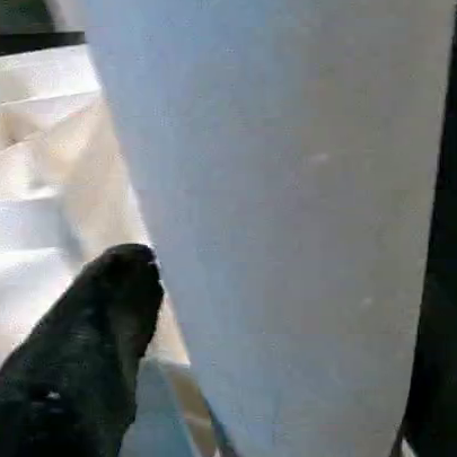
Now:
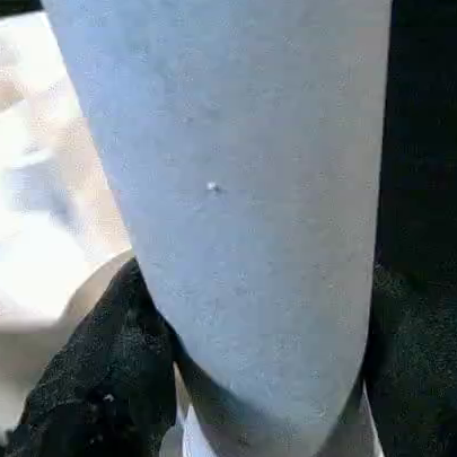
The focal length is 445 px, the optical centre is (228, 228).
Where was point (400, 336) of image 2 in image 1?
on the gripper
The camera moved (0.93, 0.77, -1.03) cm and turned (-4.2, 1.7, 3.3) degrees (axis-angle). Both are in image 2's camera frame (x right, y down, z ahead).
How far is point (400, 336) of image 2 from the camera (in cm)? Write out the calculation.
Same point in image 1: it moves with the camera, so can't triangulate
Depth by eye ≈ 7.2 cm
